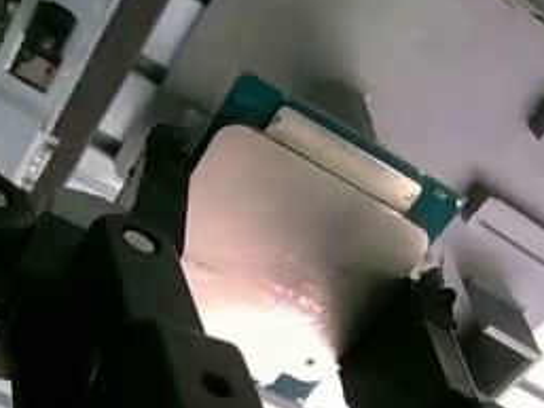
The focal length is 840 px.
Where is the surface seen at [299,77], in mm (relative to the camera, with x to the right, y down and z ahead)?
(11, -52, 363)

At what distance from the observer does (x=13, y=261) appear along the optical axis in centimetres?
10.5

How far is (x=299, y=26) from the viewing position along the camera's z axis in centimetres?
35.5

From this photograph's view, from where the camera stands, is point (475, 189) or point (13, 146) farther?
point (475, 189)

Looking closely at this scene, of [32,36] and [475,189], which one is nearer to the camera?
[32,36]

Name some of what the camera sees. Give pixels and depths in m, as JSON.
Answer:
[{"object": "cpu", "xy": [303, 254], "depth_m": 0.147}]

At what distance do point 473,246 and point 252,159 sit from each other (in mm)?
275

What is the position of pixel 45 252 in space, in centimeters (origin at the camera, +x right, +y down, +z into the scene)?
(-3.0, 0.6, 11.0)

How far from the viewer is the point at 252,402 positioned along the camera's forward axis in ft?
0.279

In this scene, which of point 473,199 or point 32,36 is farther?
point 473,199

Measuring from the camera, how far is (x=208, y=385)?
0.283 ft

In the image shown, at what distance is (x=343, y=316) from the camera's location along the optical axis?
15.2 cm

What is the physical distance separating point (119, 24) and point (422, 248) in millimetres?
222

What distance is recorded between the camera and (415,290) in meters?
0.147

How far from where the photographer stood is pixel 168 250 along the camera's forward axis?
11.1 cm

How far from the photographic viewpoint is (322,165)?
0.470 ft

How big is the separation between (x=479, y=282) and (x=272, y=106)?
28.9cm

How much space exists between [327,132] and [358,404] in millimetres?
47
